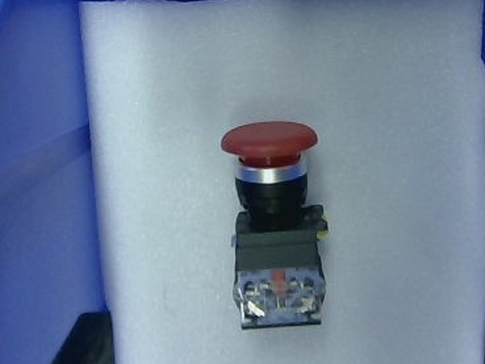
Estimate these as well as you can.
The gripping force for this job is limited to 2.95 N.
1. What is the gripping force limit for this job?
2.95 N
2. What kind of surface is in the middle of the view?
A plain, pale whitish surface
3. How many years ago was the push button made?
Can't tell from the photo
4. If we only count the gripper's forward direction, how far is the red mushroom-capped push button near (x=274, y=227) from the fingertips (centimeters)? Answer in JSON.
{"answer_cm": 8.0}
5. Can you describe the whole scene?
A push button with a wide red cap, a silver ring and a black body lies on a pale, plain surface. The lower end of its body has a clear cover. Blue areas are visible along the left side, with a dark shape at the lower left corner.
